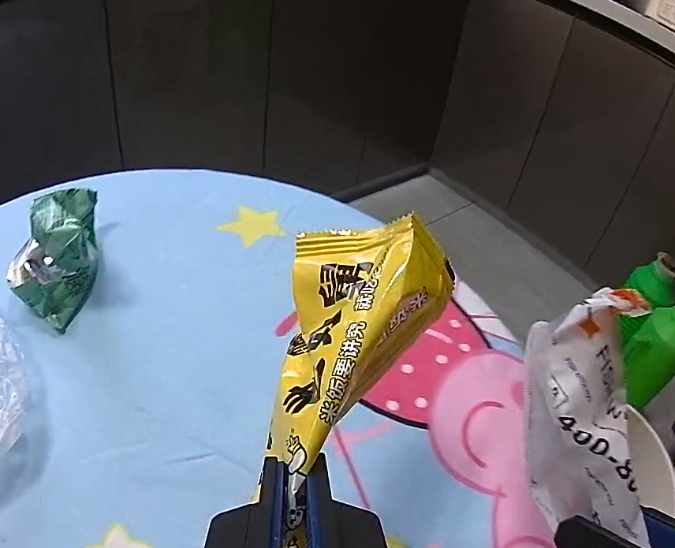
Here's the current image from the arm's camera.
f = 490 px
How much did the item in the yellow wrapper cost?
The photo doesn't show what it cost, so I can't tell.
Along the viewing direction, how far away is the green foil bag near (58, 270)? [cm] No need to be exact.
28
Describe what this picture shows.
A gripper holds a yellow wrapper with Chinese characters over a light blue round table with a cartoon print, with a crumpled green wrapper on the left and a white wrapper on the right.
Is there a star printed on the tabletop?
Yes, there is.
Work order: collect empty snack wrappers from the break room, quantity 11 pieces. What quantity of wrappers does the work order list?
11 pieces
